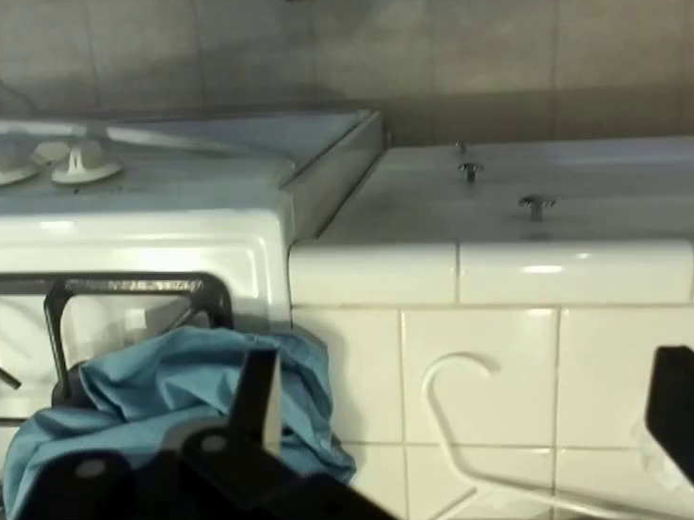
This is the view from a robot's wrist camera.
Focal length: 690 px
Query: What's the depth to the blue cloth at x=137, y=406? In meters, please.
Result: 0.499 meters
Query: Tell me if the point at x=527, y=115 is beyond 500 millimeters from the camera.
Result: yes
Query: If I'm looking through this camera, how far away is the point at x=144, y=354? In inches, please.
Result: 20.0 inches
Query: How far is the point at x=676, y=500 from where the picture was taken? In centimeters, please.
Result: 50.9 centimeters
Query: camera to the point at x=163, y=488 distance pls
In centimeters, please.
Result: 11.0 centimeters
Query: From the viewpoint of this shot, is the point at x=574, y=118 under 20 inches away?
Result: no
